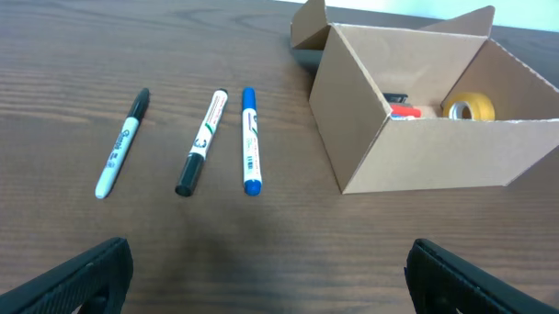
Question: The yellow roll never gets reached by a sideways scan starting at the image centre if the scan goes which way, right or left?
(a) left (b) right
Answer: a

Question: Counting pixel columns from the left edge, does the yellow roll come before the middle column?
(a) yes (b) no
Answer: b

